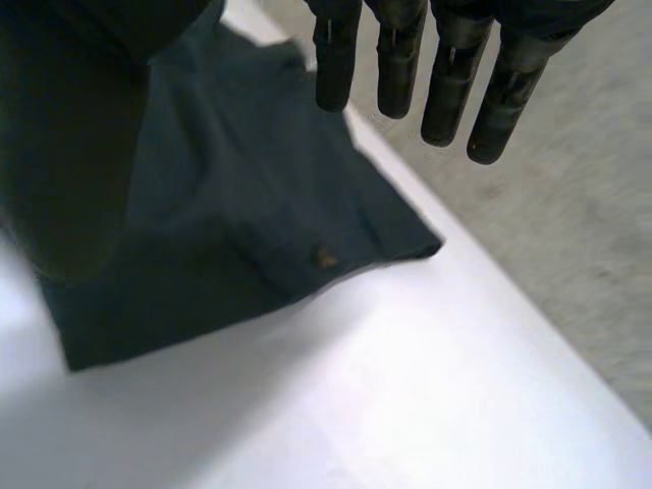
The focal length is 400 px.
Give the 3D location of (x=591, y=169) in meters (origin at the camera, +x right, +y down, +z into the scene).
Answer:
(0.392, -0.104, 0.579)

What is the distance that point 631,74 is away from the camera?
539 mm

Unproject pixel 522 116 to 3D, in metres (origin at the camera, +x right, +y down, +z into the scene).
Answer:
(0.307, -0.192, 0.613)

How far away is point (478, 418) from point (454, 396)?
33 millimetres

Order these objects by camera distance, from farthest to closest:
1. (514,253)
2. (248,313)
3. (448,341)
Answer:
1. (514,253)
2. (448,341)
3. (248,313)

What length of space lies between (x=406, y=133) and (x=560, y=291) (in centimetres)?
36.1

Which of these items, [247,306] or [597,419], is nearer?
[247,306]

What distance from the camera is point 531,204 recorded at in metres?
0.628

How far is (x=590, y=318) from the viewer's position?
61.1cm

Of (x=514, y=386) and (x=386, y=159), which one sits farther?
(x=386, y=159)

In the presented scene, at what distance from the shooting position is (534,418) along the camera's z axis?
462mm

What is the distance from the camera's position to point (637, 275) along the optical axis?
57.2 cm

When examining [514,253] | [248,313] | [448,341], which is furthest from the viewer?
[514,253]

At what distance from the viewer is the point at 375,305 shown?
42.7 cm

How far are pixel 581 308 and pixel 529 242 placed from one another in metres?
0.125

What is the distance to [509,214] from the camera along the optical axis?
2.119 ft

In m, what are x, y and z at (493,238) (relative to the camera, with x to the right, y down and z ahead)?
(0.284, -0.004, 0.665)

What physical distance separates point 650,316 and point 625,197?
17.6cm

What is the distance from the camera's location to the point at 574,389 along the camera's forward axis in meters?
0.553

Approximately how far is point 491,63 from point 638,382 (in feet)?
1.744

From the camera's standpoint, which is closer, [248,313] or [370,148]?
[248,313]

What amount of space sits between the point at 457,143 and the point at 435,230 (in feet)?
0.549

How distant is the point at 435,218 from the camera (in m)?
0.645
